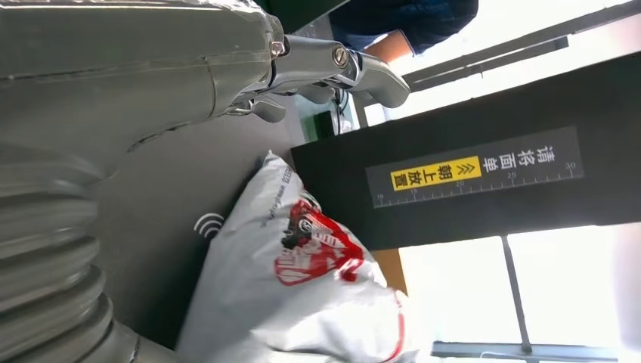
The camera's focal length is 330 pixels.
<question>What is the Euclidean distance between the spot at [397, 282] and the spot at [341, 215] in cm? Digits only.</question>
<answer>16.8</answer>
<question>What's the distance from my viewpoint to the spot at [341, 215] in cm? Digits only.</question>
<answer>43.0</answer>
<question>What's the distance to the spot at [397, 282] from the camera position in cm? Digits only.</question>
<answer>51.2</answer>
